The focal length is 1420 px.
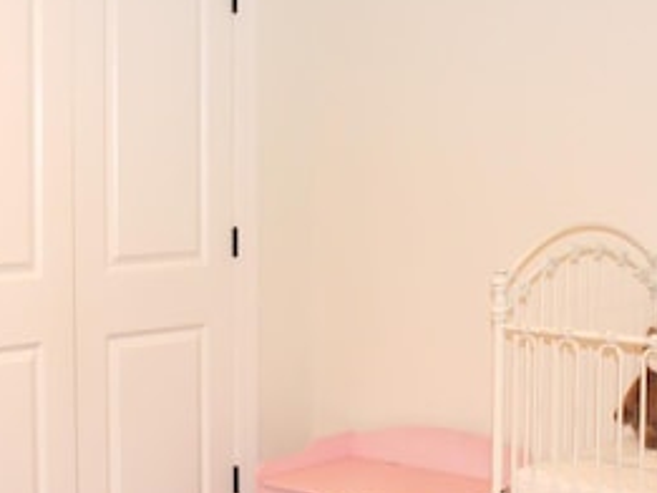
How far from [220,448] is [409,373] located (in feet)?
2.02

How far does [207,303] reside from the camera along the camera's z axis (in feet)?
13.7

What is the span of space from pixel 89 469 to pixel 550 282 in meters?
1.37

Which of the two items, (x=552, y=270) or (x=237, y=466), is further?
(x=237, y=466)

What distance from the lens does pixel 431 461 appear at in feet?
13.7

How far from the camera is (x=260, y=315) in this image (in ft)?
14.1

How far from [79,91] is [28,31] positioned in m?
0.22

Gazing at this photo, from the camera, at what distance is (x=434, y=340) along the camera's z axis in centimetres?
423

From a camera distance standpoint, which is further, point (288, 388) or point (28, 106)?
point (288, 388)

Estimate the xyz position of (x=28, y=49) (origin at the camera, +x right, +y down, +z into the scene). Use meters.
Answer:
(-0.78, -0.51, 3.68)

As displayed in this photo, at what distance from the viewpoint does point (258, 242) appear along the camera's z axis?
4294 millimetres

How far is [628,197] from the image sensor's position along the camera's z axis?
12.4 ft

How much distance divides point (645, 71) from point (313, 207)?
120 cm

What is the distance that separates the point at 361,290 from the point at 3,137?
4.20 feet

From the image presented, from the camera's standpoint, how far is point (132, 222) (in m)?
3.95

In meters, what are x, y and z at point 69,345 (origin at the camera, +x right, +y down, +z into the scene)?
(-0.70, 0.27, 3.80)

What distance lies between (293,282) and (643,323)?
1.15 m

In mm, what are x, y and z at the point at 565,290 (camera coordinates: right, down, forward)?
(646, 121, 3880)

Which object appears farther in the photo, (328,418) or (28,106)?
(328,418)

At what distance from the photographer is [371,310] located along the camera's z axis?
438cm

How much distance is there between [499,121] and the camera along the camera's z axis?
4048 millimetres
